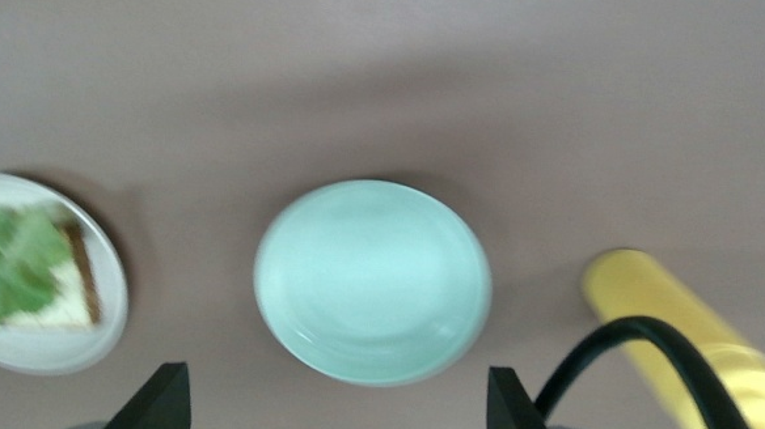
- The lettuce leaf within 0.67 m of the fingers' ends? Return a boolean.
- True
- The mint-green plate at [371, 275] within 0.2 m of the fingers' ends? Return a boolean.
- False
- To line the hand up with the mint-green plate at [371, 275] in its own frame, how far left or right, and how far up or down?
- Right 0.009 m; down 0.049 m
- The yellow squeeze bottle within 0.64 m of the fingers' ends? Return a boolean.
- True
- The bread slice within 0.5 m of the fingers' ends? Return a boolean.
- True
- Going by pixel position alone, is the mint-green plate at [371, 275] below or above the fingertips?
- Above
